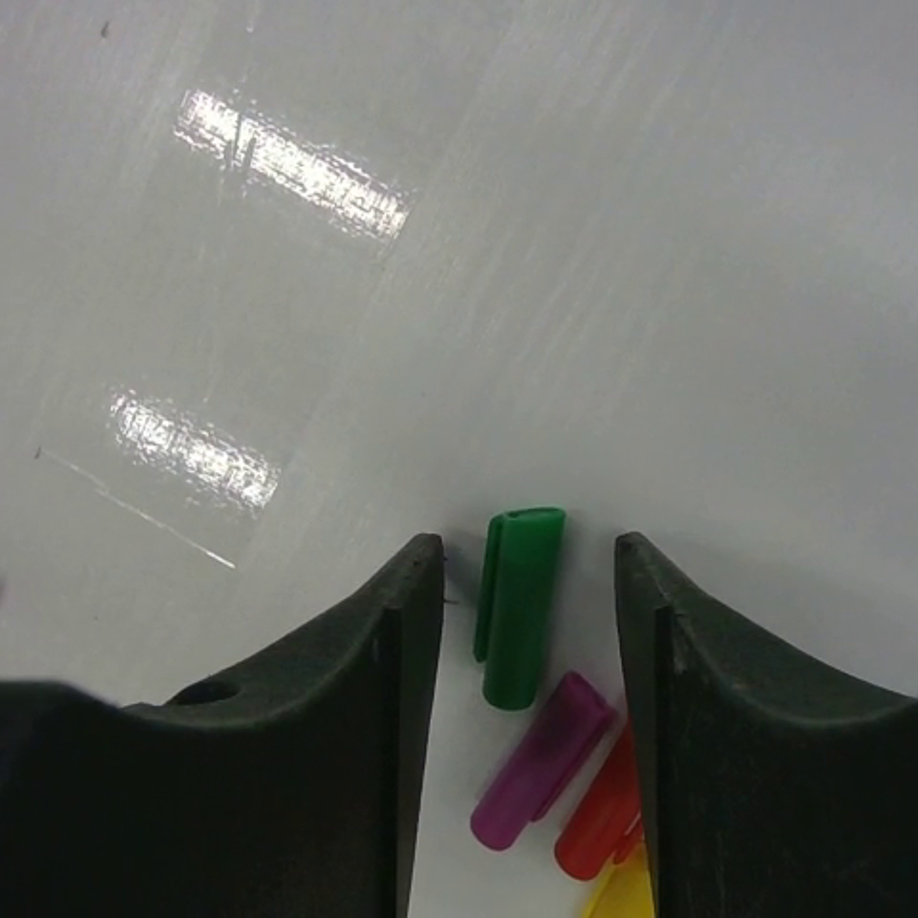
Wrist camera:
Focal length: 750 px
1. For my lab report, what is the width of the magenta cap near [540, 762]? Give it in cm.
1.3 centimetres
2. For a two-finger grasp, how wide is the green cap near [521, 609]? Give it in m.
0.014 metres
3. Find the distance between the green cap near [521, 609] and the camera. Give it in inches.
5.8 inches
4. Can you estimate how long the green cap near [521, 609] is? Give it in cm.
4.1 centimetres
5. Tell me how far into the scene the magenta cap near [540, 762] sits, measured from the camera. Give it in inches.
6.1 inches
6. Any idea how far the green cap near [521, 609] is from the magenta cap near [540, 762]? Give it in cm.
3.4 centimetres
